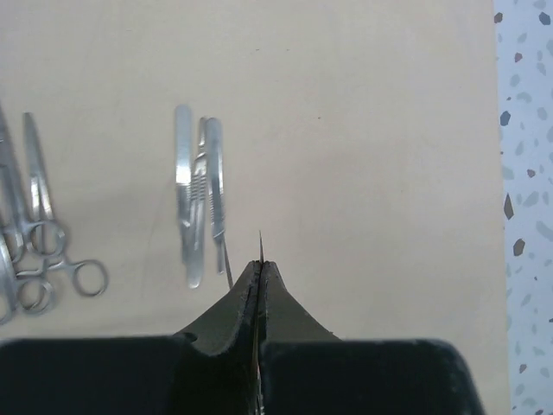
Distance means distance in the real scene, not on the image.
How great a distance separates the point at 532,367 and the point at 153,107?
46.0cm

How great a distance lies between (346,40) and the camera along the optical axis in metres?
0.292

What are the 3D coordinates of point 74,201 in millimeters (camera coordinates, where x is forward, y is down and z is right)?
(247, -6, -154)

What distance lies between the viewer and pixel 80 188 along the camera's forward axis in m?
0.248

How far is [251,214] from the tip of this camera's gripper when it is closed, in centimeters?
13.4

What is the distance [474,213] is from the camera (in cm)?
33.1

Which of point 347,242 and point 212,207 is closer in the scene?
point 212,207

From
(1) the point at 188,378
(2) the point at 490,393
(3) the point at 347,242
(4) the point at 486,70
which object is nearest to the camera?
(1) the point at 188,378

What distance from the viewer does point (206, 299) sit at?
273 mm

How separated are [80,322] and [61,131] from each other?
14.2cm

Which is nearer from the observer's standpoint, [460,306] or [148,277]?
[148,277]

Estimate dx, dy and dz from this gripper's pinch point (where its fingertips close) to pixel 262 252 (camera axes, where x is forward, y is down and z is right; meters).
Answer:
(0.134, 0.010, -0.008)

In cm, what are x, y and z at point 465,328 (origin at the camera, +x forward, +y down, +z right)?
(33.6, 11.9, 18.4)

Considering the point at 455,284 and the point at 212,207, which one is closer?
the point at 212,207

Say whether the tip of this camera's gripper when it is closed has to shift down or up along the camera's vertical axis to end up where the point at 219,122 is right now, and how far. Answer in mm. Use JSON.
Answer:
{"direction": "up", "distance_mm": 95}

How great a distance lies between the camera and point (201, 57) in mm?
264

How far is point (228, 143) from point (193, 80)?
56 mm

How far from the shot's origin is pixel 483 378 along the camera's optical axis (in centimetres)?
34.5

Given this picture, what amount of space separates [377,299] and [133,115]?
25.9cm

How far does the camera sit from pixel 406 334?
31.9 centimetres

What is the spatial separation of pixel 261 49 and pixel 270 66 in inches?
0.59

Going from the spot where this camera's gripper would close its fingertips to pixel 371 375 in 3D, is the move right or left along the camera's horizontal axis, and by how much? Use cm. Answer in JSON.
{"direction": "right", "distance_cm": 1.7}

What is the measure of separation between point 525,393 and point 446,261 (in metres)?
0.185

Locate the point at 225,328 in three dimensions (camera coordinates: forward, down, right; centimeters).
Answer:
(7.9, 2.8, -1.3)

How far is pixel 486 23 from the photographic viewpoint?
32.5cm

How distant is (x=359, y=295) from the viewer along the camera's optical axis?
0.305 metres

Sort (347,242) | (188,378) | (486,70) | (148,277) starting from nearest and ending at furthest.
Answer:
1. (188,378)
2. (148,277)
3. (347,242)
4. (486,70)
